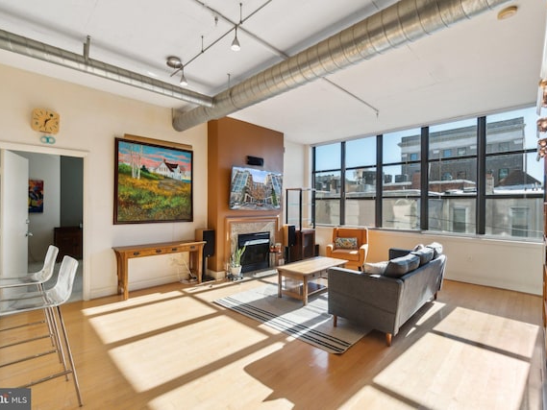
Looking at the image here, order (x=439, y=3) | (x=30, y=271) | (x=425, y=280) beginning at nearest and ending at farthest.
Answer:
(x=439, y=3) < (x=425, y=280) < (x=30, y=271)

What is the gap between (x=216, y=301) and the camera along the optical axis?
4116 millimetres

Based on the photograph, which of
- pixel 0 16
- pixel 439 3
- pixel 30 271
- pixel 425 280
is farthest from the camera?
pixel 30 271

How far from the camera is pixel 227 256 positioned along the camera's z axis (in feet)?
18.1

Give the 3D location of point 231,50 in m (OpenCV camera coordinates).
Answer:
(-0.48, -1.74, 3.16)

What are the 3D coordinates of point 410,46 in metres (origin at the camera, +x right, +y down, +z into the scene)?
(1.47, -1.69, 3.01)

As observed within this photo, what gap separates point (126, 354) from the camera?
8.91 feet

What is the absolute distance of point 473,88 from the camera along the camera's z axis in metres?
4.14

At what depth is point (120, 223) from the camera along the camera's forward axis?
14.8 feet

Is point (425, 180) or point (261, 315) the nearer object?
point (261, 315)

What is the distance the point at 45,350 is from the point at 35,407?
3.04 feet

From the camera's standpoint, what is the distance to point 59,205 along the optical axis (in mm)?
6670

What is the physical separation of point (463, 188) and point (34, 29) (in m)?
6.82

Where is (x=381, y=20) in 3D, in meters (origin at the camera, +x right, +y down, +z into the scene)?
(0.87, -1.50, 2.29)

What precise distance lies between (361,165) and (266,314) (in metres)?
4.71

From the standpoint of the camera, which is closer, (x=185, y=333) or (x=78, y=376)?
(x=78, y=376)

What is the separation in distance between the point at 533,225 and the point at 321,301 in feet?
12.9

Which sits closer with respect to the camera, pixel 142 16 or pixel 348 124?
pixel 142 16

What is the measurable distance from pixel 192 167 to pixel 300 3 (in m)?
3.58

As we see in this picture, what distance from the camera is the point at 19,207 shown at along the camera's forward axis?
13.0 feet

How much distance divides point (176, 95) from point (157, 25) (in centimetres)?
110

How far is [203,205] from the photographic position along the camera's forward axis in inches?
219

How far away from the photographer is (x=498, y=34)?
2800mm
